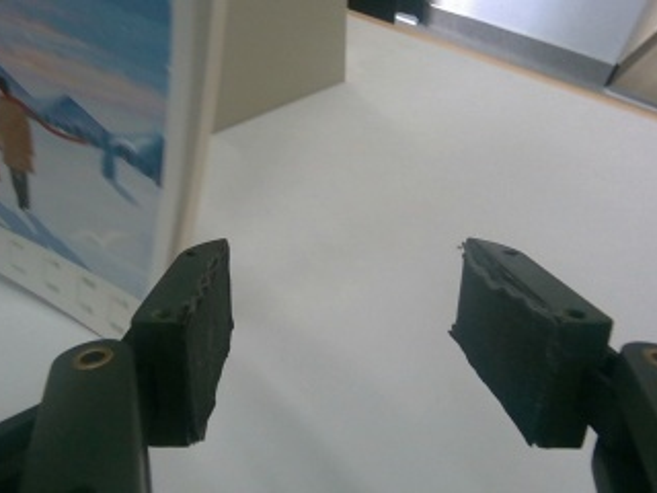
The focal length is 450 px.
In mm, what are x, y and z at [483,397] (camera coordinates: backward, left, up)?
(-194, -66, -64)

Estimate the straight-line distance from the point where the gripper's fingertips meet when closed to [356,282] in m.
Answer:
0.12

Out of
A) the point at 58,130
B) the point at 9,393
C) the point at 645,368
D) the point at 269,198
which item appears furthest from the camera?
the point at 269,198

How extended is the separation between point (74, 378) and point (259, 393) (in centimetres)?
14.0

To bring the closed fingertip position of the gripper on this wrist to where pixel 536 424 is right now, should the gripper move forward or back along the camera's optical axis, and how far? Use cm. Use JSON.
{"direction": "back", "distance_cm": 3.7}

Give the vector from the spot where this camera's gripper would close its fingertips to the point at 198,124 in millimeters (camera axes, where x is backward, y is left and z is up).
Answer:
(-34, 47, 47)

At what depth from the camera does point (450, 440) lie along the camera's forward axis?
18.2 cm

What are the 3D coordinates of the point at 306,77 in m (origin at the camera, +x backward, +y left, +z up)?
(-0.340, 0.017, 0.129)

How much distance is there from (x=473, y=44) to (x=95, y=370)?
193.7 cm

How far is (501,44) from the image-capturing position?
165.8 cm

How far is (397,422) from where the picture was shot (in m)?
0.19

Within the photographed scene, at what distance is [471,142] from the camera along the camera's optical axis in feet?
1.02

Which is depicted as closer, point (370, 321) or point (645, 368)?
point (645, 368)

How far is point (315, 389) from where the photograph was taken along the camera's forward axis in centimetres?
19.5

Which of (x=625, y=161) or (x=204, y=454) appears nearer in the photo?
(x=204, y=454)

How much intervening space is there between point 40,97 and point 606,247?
28.0 centimetres

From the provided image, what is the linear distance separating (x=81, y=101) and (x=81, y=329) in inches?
4.45

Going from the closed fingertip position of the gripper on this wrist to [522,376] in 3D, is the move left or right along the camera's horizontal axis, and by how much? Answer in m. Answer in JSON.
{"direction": "right", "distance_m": 0.031}

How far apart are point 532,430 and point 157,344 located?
2.52 inches

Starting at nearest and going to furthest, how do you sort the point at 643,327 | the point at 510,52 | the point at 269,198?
the point at 643,327 < the point at 269,198 < the point at 510,52

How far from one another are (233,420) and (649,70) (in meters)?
1.91

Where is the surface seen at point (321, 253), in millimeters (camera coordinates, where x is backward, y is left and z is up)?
(-245, 4, -4)

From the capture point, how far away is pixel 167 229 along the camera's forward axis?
0.17m

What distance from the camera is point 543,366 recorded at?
7.5cm

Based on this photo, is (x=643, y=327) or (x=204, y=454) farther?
(x=643, y=327)

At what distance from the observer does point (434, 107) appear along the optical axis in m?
0.34

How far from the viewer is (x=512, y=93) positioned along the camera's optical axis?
0.35 metres
